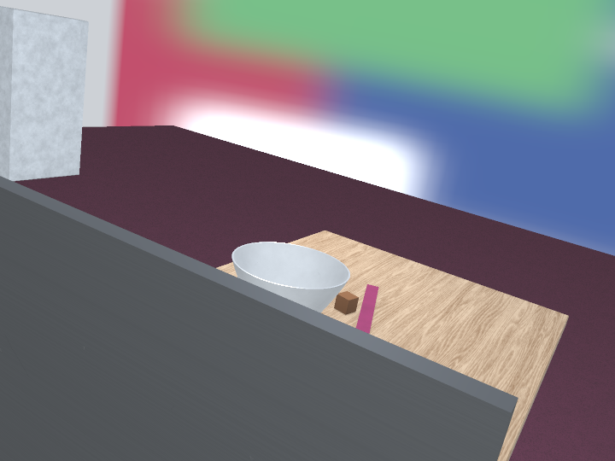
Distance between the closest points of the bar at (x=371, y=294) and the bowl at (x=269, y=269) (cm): 7.0
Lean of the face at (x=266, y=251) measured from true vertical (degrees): 23
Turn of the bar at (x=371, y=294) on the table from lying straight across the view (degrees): 79
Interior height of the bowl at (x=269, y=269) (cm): 11.0
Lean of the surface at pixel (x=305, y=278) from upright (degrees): 28
